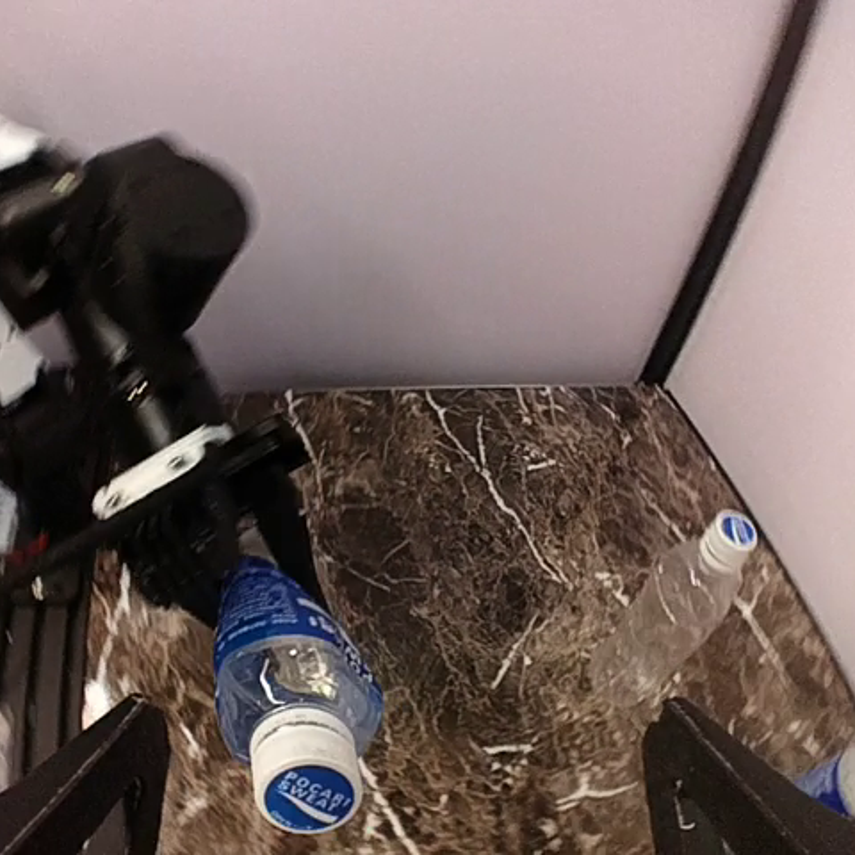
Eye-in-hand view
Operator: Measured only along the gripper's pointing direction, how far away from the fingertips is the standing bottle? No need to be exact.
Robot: 21 centimetres.
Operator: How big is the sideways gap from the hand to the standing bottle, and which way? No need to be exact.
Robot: Right 17 centimetres.
